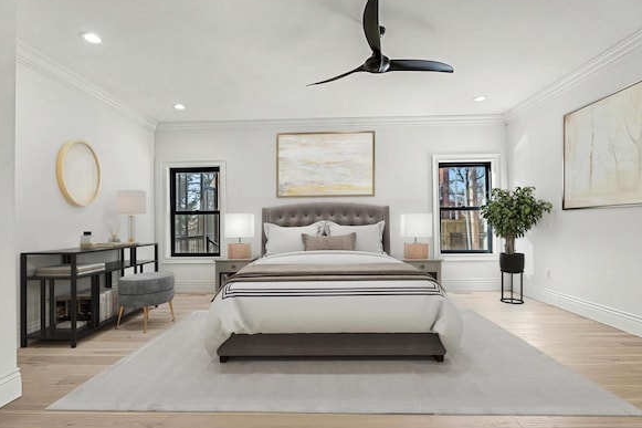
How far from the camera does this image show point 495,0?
260 cm

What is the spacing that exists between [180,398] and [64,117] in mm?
3125

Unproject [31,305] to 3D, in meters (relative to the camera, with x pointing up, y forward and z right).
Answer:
(-0.83, 3.22, -2.61)

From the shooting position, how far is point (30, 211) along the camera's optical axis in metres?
3.21

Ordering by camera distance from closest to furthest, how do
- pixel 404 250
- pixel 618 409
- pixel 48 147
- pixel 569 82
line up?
pixel 618 409 → pixel 48 147 → pixel 569 82 → pixel 404 250

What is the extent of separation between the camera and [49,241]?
135 inches

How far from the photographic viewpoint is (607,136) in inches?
140

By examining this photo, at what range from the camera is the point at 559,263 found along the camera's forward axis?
14.1ft

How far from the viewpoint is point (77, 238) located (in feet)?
12.5

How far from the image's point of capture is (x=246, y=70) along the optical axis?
367cm

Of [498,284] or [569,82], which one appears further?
[498,284]

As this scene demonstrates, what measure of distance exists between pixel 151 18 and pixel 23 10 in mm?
889

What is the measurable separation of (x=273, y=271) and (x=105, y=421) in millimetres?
1450

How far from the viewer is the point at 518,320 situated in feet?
12.6

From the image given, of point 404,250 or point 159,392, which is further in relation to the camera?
point 404,250

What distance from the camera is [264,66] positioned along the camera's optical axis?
141 inches

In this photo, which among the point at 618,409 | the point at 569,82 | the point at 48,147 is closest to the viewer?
the point at 618,409

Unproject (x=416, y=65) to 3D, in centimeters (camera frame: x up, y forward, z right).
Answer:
(118, 294, 76)

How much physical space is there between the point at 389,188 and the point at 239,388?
3843 millimetres

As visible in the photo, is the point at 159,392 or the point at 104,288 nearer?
the point at 159,392

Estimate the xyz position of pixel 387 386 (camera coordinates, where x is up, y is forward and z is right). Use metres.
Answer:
(-1.09, 2.27, 0.42)

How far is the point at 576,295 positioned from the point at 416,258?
1.81 meters

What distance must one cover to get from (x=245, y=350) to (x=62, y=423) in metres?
1.12
